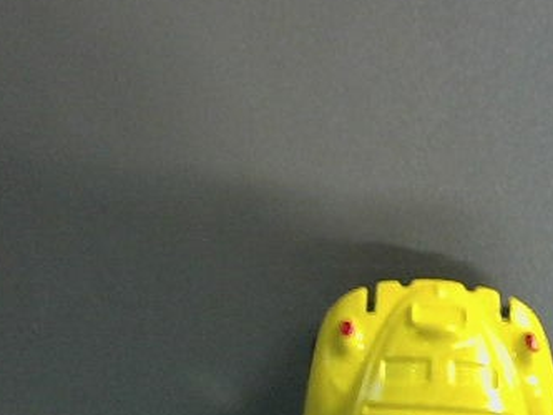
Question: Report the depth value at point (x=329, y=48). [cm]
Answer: It's 14.2 cm away.

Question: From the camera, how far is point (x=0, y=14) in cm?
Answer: I'd say 15.0 cm.

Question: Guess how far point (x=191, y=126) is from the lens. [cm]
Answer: Its depth is about 15.1 cm.

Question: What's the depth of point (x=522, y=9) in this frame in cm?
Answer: About 13.5 cm.

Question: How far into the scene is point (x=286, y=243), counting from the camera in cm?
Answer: About 15.5 cm.

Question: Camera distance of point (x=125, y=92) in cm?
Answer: It's about 15.0 cm away.

